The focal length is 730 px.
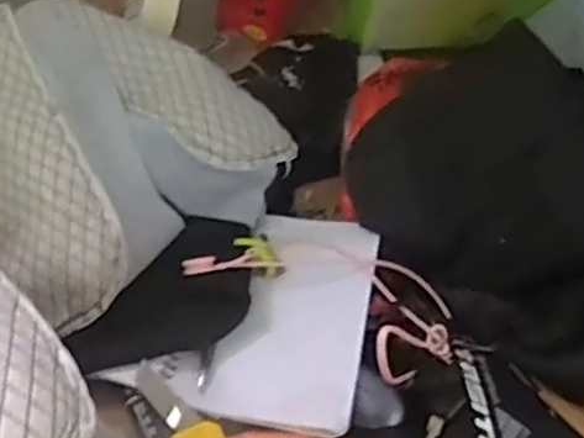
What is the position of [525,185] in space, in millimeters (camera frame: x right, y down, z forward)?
(188, -29, 655)

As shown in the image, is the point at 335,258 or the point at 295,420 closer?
the point at 295,420

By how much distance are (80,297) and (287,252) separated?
19.2 cm

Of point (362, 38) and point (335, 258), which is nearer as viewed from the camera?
point (335, 258)

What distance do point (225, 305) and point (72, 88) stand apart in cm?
22.7

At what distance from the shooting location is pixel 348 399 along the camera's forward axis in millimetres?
554

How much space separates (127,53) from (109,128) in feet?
0.30

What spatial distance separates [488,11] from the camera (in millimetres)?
780

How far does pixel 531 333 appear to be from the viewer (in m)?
0.63

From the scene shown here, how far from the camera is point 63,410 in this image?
33.8 cm

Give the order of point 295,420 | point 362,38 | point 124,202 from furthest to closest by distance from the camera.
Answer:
point 362,38 → point 124,202 → point 295,420

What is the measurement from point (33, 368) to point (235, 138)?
1.012ft

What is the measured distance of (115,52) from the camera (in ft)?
2.19

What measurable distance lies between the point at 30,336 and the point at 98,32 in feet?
1.28

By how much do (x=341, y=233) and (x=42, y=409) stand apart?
0.37 meters

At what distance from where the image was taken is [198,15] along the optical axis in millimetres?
828

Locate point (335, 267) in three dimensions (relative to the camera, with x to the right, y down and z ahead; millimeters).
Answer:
(33, 40, 634)

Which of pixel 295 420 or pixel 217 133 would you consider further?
pixel 217 133

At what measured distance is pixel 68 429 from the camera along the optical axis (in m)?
0.33

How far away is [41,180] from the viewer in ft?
1.79

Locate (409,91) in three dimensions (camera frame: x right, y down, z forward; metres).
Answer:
(0.102, -0.116, 0.693)

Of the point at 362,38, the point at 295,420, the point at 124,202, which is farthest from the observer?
the point at 362,38

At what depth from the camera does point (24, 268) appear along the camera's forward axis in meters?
0.53
